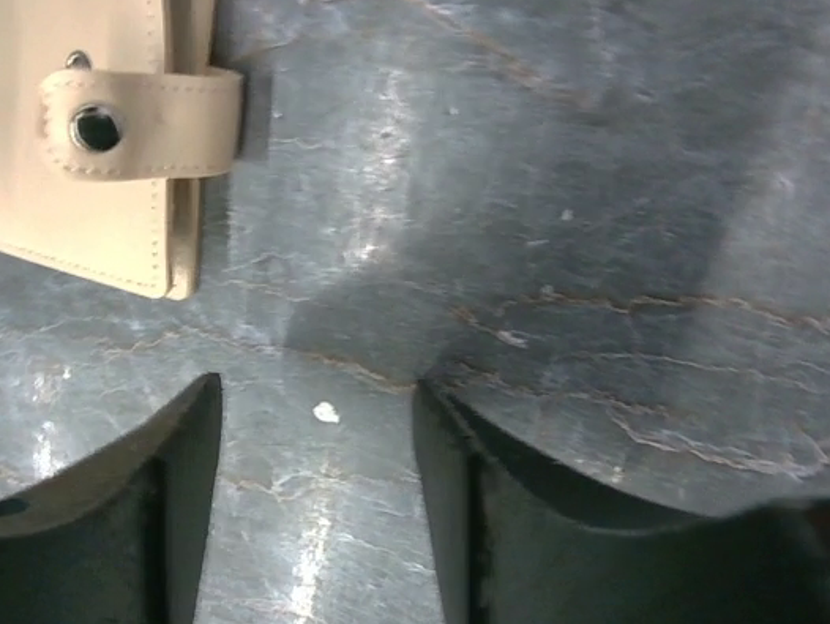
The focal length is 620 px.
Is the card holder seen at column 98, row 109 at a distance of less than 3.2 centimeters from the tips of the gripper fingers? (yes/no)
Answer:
no
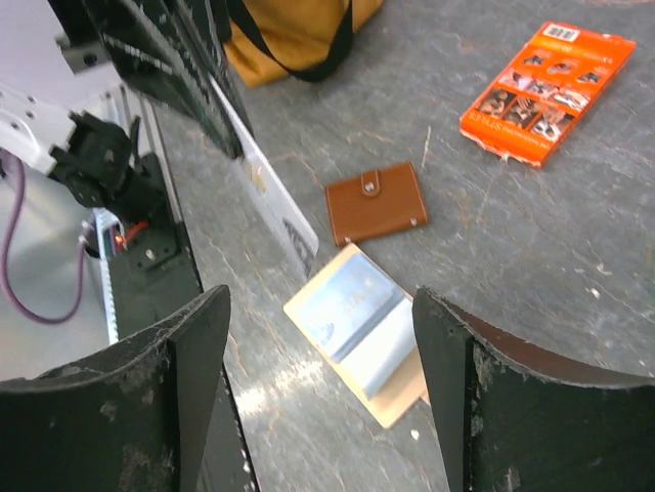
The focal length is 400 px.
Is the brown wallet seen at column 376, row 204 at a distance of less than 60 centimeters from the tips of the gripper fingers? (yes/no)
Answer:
yes
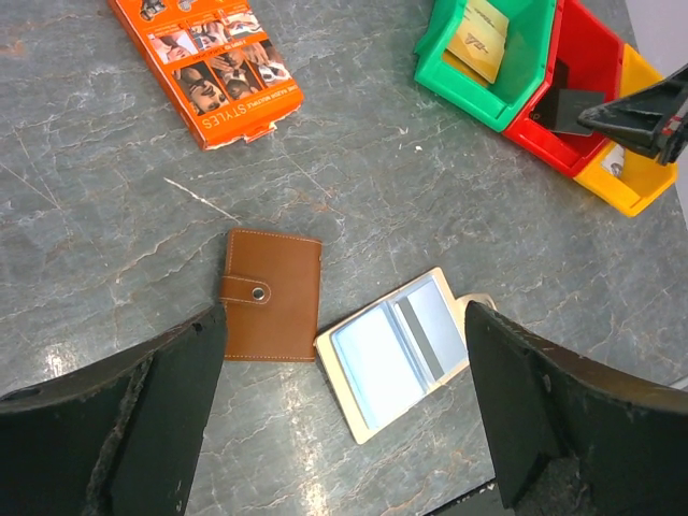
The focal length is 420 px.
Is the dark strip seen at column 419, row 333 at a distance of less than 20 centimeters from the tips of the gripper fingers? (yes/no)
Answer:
no
